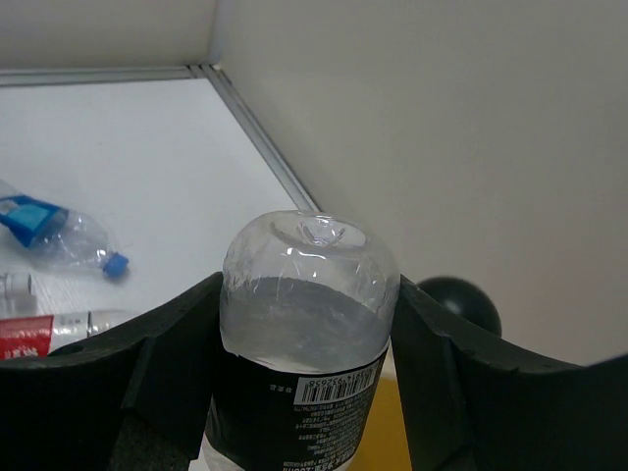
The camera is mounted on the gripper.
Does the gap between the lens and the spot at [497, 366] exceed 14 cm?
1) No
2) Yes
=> 1) No
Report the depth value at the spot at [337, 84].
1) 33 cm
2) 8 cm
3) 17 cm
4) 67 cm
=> 4) 67 cm
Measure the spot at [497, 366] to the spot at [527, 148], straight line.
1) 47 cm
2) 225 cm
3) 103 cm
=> 1) 47 cm
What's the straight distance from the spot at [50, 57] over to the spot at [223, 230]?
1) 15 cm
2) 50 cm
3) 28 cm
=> 2) 50 cm
